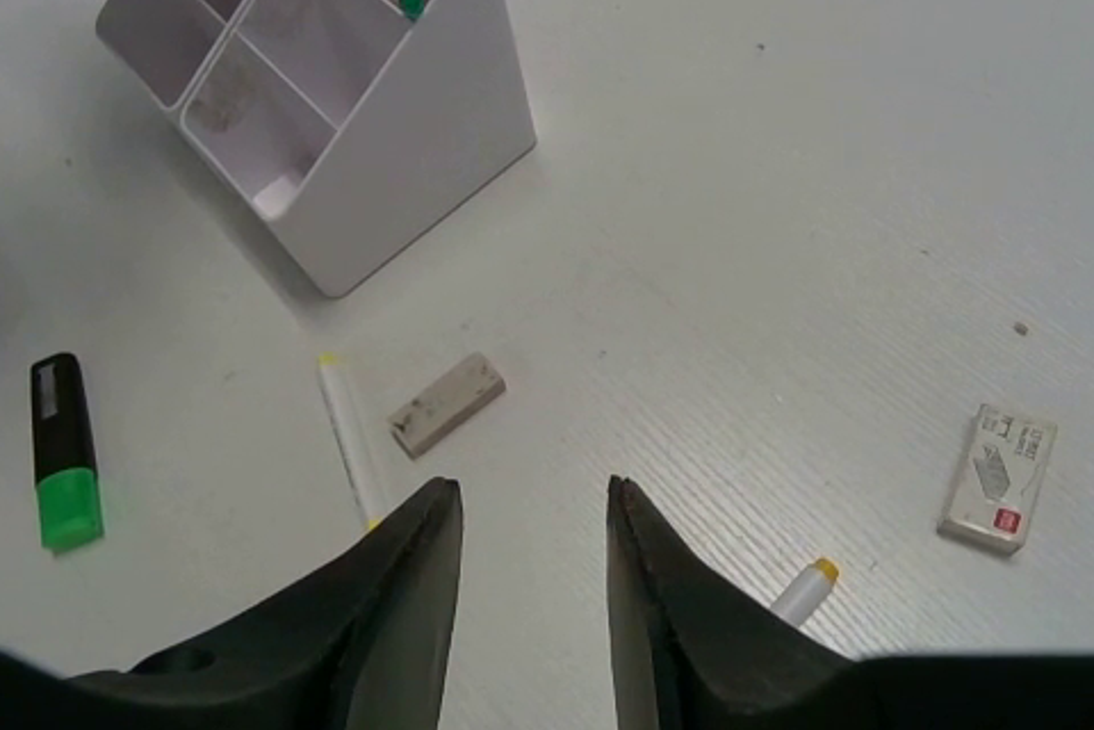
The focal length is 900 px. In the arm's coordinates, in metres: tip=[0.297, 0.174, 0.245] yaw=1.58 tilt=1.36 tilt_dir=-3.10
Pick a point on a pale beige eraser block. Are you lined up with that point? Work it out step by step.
Pale beige eraser block: at (470, 386)
Where the gripper would land if it went straight down: (639, 707)
Offset right in the image: about -0.073 m
Offset up in the image: about 0.141 m
Image right, in the arm's axes = (cos(yaw), sin(yaw)) = (cos(1.58), sin(1.58)) = (-0.009, 1.000)
Image up, in the arm's axes = (-sin(yaw), cos(yaw)) = (-1.000, -0.009)
Move = offset right * image right + offset up * image up = -0.073 * (-0.009, 1.000) + 0.141 * (-1.000, -0.009) = (-0.140, -0.074) m
New position = tip + move = (0.297, 0.174) + (-0.140, -0.074) = (0.157, 0.100) m
Length of the move = sqrt((-0.140)^2 + (-0.074)^2) = 0.158 m
Lined up (within 0.02 m)? 0.158 >= 0.02, so no
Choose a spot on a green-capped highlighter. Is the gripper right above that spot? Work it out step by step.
Green-capped highlighter: at (64, 468)
Where the gripper would land if it went straight down: (639, 707)
Offset right in the image: about -0.269 m
Offset up in the image: about 0.109 m
Image right, in the arm's axes = (cos(yaw), sin(yaw)) = (cos(1.58), sin(1.58)) = (-0.009, 1.000)
Image up, in the arm's axes = (-sin(yaw), cos(yaw)) = (-1.000, -0.009)
Move = offset right * image right + offset up * image up = -0.269 * (-0.009, 1.000) + 0.109 * (-1.000, -0.009) = (-0.107, -0.270) m
New position = tip + move = (0.297, 0.174) + (-0.107, -0.270) = (0.190, -0.096) m
Length of the move = sqrt((-0.107)^2 + (-0.270)^2) = 0.290 m
Lined up (within 0.02 m)? 0.290 >= 0.02, so no
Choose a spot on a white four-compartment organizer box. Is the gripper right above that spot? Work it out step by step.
White four-compartment organizer box: at (208, 23)
Where the gripper would land if it went straight down: (639, 707)
Offset right in the image: about -0.202 m
Offset up in the image: about 0.321 m
Image right, in the arm's axes = (cos(yaw), sin(yaw)) = (cos(1.58), sin(1.58)) = (-0.009, 1.000)
Image up, in the arm's axes = (-sin(yaw), cos(yaw)) = (-1.000, -0.009)
Move = offset right * image right + offset up * image up = -0.202 * (-0.009, 1.000) + 0.321 * (-1.000, -0.009) = (-0.319, -0.205) m
New position = tip + move = (0.297, 0.174) + (-0.319, -0.205) = (-0.022, -0.031) m
Length of the move = sqrt((-0.319)^2 + (-0.205)^2) = 0.379 m
Lined up (within 0.02 m)? 0.379 >= 0.02, so no
